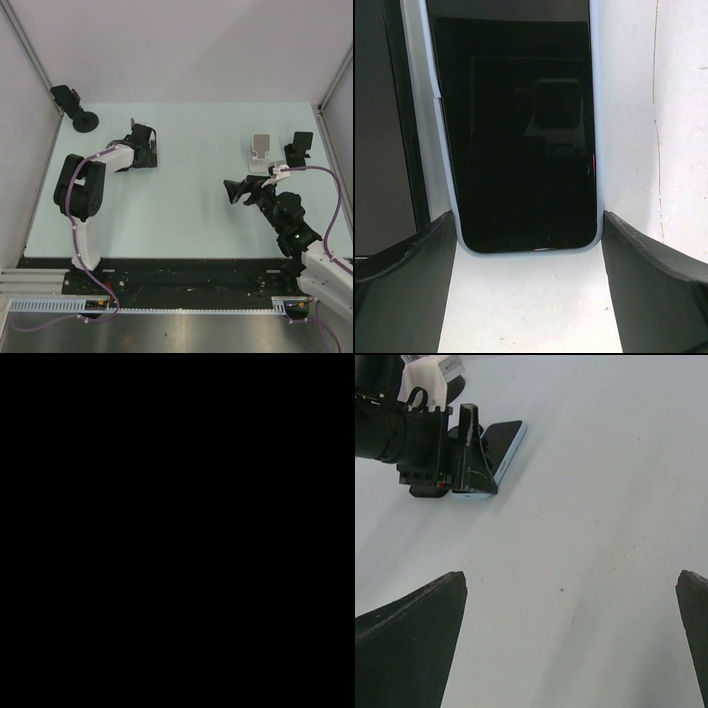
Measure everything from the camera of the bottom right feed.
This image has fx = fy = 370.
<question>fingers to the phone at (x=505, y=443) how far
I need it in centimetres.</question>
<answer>43.6 centimetres</answer>
